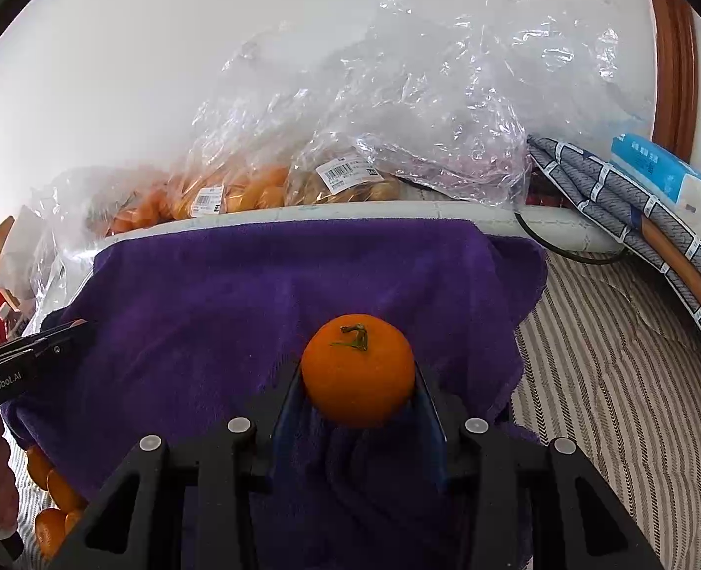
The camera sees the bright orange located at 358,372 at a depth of 3.7 in.
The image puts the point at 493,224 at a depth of 7.6 in.
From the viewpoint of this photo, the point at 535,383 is 5.2 in away.
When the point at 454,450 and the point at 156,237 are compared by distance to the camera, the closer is the point at 454,450.
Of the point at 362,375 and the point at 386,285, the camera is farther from the point at 386,285.
